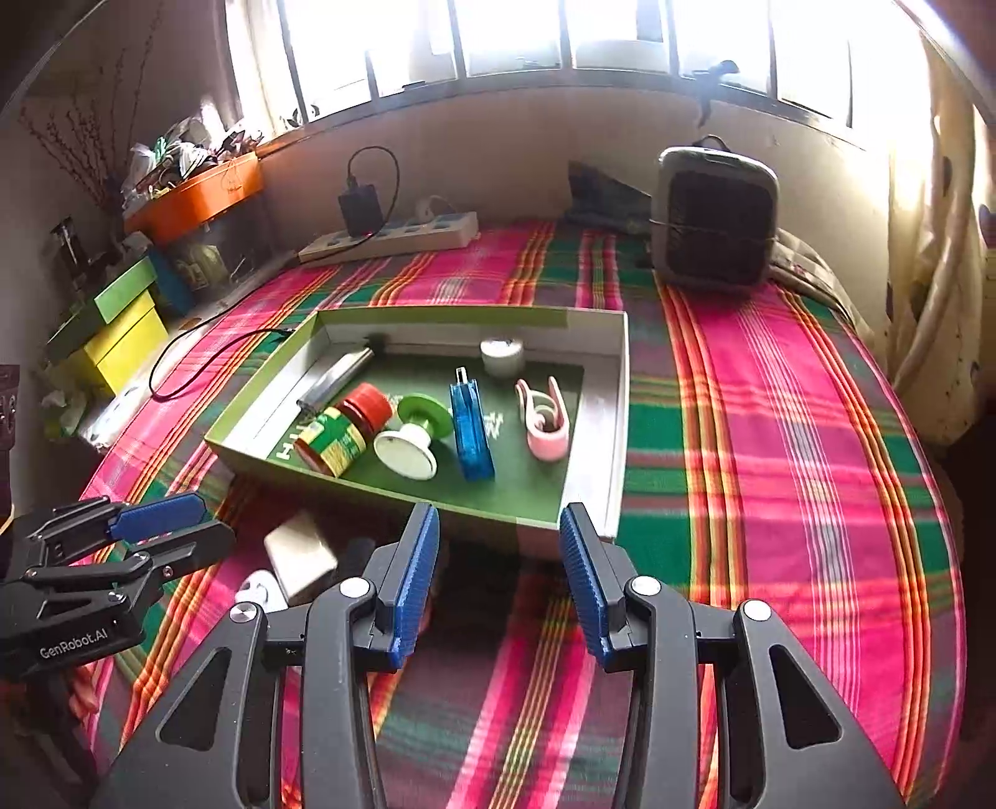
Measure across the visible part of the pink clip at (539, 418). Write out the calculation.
True span ≈ 2.3 cm
Endpoints: (524, 423), (566, 412)
Span in the image = √((566 − 524)² + (423 − 412)²) = 43 px
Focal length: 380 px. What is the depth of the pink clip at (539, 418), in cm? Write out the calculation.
Distance = focal length × true span ÷ span in the image = 380 × 2.3 ÷ 43 = 20.3 cm
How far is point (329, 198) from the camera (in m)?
0.51
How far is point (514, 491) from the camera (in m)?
0.19
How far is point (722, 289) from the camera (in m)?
0.29
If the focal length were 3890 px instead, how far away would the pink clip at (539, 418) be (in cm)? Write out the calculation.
Distance = focal length × true span ÷ span in the image = 3890 × 2.3 ÷ 43 = 208.1 cm
